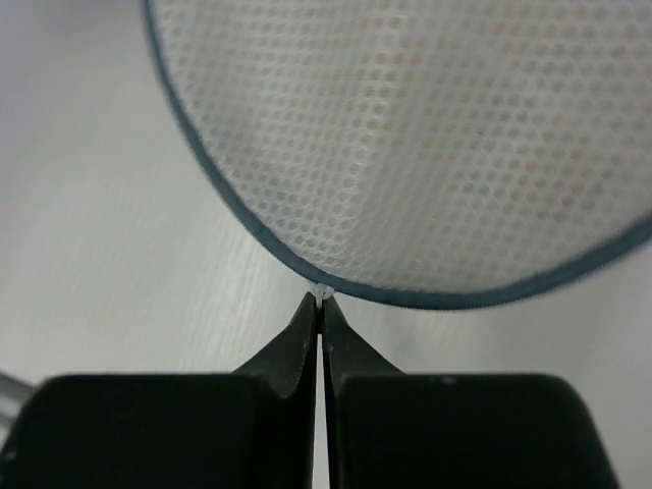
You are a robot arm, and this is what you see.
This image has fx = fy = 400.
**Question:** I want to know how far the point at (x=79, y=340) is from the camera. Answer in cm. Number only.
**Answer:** 24.9

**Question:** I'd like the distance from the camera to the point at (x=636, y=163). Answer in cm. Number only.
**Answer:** 13.8

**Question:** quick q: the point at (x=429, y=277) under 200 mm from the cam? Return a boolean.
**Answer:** true

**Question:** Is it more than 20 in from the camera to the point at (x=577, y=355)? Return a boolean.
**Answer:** false

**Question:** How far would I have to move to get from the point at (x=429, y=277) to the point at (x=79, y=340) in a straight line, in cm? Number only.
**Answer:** 22.5

